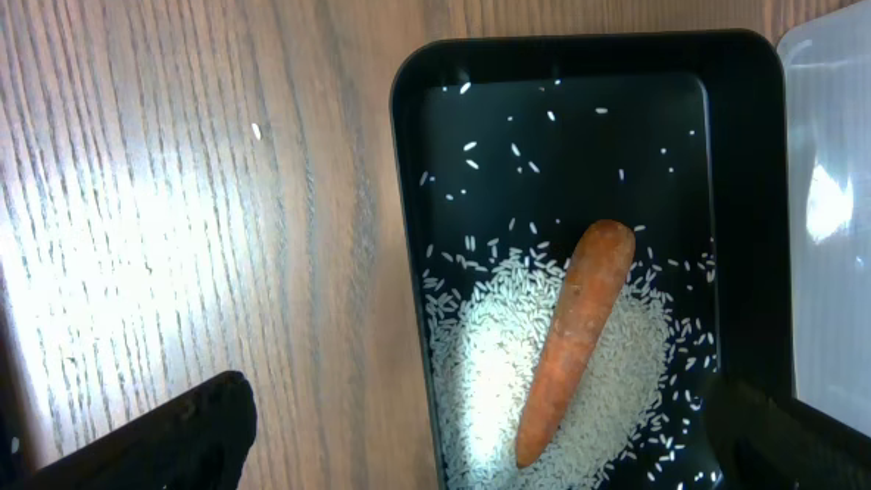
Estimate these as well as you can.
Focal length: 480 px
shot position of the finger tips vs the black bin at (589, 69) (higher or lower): lower
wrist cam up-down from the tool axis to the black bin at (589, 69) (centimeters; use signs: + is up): +3.8
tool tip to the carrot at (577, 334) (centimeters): 14.1
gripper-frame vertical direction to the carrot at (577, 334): down
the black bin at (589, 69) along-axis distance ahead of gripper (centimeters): 17.6
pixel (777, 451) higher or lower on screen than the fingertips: lower
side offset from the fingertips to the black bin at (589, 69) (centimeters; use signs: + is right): +5.7
